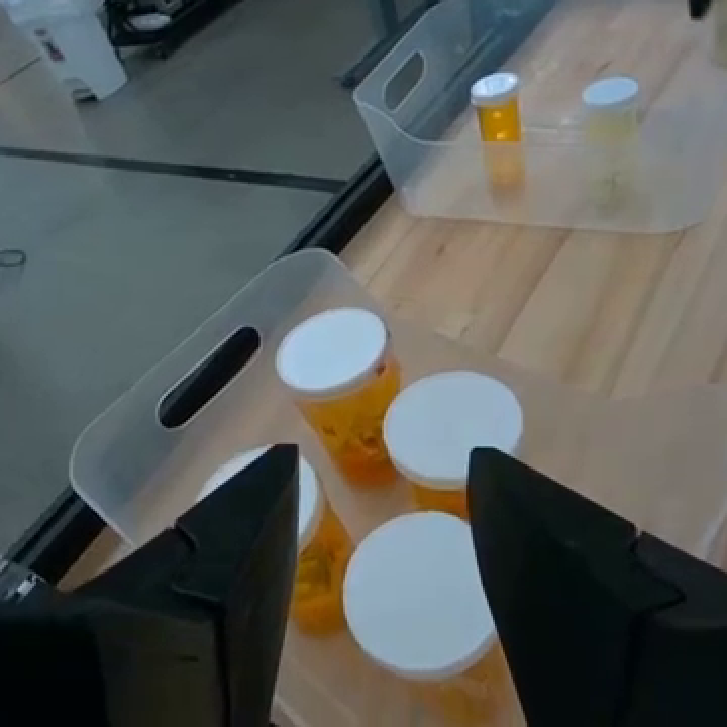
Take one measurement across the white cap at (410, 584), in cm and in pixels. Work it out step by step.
Actual span ≈ 4.8 cm
Edge pixels: (394, 520), (434, 678)
Span in pixels = √((434 - 394)² + (678 - 520)²) = 163 px
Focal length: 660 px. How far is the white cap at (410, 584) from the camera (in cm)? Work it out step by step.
Distance = focal length × actual span / span in pixels = 660 × 4.8 / 163 = 19.4 cm
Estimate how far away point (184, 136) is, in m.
2.937
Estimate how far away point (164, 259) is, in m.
2.259
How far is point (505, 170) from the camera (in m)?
0.363
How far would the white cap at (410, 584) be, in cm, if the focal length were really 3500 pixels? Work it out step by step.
Distance = focal length × actual span / span in pixels = 3500 × 4.8 / 163 = 103.1 cm
